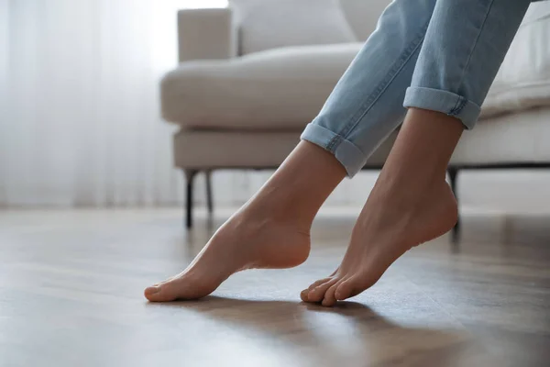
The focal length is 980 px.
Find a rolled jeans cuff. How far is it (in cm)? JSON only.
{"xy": [443, 104], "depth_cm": 134.1}
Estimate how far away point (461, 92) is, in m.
1.34
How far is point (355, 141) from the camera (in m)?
1.46
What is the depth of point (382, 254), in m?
1.39
